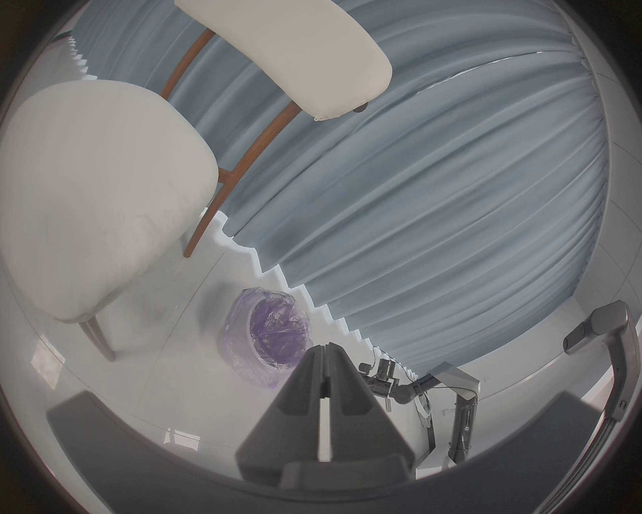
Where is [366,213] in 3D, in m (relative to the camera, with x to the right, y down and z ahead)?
(0.195, -0.187, 0.710)

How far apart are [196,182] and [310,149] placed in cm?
39.1

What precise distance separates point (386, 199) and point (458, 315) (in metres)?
1.114

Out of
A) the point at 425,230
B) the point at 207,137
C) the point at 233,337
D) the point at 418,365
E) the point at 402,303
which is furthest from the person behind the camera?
the point at 418,365

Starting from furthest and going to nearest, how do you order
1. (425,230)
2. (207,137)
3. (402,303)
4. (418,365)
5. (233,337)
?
1. (418,365)
2. (402,303)
3. (425,230)
4. (207,137)
5. (233,337)

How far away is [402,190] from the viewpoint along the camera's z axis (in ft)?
2.096

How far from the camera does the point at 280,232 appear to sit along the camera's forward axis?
764 mm

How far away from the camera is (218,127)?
45.3cm

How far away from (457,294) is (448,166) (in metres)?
0.826

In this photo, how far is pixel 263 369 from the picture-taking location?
1.225 ft

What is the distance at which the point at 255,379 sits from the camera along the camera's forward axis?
379mm

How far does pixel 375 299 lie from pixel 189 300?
88.7 cm

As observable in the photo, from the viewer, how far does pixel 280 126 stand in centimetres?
28.8

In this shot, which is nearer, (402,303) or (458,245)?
(458,245)

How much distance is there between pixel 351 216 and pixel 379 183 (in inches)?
8.46

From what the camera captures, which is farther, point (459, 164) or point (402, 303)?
point (402, 303)

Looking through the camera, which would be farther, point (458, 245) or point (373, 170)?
point (458, 245)

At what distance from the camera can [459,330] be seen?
120.6 cm

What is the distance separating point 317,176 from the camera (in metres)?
0.566

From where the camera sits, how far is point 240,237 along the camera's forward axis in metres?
0.723

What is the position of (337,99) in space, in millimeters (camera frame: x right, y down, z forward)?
(22, -214, 182)

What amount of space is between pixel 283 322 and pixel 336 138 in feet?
2.011

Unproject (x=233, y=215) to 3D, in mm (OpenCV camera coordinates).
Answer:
(-367, -176, 665)
